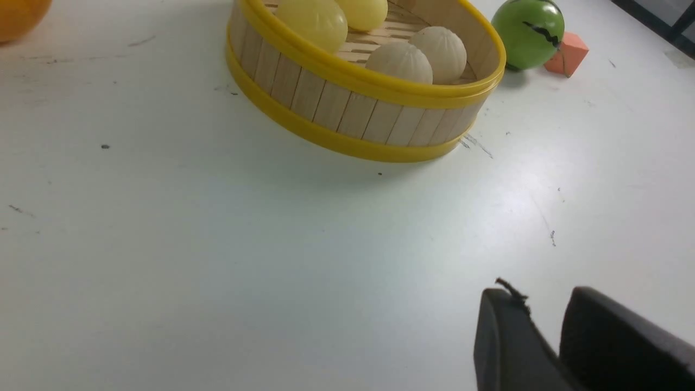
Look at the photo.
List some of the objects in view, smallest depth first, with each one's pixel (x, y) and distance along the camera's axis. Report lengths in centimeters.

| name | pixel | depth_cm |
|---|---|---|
| yellow bamboo steamer basket | [330, 101] | 33.1 |
| white round bun | [402, 60] | 35.0 |
| yellow round fruit | [323, 23] | 35.8 |
| white round bun | [446, 52] | 39.1 |
| green round fruit | [531, 32] | 48.6 |
| orange block | [573, 50] | 54.9 |

